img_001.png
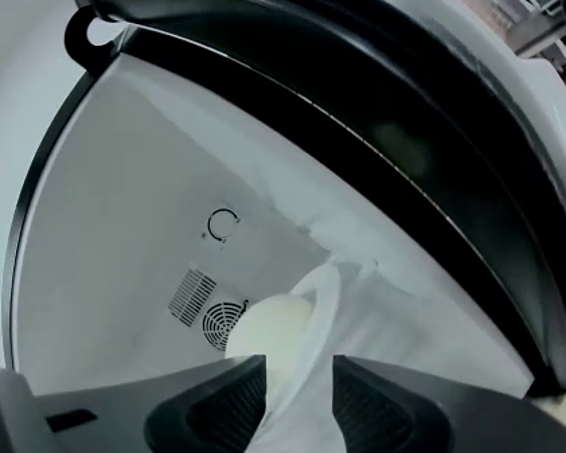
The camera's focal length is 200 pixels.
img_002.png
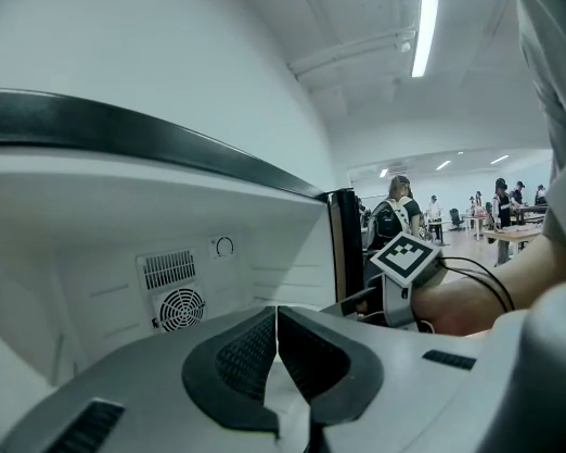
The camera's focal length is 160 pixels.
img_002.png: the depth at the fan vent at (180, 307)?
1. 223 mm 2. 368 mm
1.
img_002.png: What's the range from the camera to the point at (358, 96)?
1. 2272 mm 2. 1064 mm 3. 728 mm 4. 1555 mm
1.
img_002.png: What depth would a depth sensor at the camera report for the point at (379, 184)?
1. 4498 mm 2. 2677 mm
1.
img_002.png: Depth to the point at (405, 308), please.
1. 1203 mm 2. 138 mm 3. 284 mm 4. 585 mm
2.
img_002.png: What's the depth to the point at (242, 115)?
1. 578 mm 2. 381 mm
1.
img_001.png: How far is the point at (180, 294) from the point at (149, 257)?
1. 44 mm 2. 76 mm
2.
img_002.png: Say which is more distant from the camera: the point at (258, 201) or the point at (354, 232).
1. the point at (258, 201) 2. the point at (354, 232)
2.
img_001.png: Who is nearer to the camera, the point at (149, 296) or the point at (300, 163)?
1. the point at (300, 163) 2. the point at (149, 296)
1.
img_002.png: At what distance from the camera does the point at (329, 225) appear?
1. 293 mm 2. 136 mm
1.
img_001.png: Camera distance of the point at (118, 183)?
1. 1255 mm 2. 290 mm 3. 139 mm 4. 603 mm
2.
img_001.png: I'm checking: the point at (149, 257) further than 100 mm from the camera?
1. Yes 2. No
1.
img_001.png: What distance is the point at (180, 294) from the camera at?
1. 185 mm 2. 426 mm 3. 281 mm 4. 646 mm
3.
